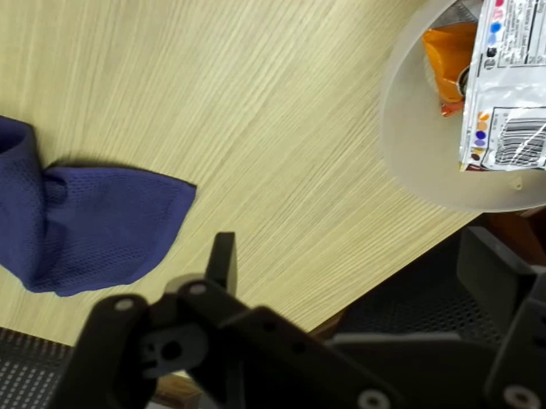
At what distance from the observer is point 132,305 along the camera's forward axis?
107 millimetres

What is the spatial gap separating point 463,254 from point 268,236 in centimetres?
34.7

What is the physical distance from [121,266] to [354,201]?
1.003 ft

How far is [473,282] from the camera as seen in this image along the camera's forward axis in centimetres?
15.1

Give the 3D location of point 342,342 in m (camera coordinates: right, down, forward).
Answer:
(0.016, 0.032, 0.097)

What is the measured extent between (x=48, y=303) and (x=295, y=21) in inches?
22.76

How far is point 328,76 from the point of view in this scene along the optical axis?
1.149 feet

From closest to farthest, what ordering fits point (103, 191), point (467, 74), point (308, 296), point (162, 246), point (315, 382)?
1. point (315, 382)
2. point (467, 74)
3. point (103, 191)
4. point (162, 246)
5. point (308, 296)

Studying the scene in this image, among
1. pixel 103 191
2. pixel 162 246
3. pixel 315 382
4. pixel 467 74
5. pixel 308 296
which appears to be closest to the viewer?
pixel 315 382

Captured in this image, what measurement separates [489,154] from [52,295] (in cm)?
62.1

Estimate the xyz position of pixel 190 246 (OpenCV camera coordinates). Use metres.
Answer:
(-0.103, 0.053, 0.523)

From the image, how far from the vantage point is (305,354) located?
0.09 meters

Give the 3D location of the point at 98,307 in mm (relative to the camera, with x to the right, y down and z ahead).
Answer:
(-45, 27, 107)

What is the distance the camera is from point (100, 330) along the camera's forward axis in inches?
3.88

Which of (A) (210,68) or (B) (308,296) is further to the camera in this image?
(B) (308,296)

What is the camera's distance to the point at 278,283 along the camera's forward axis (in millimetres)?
561

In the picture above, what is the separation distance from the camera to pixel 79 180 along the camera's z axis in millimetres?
436

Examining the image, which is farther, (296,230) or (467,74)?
(296,230)

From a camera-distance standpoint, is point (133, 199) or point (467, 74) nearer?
point (467, 74)

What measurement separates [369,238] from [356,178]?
9.5 cm

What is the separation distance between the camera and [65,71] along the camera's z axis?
0.37 m

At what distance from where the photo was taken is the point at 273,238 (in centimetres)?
49.9

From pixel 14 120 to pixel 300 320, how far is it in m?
0.45
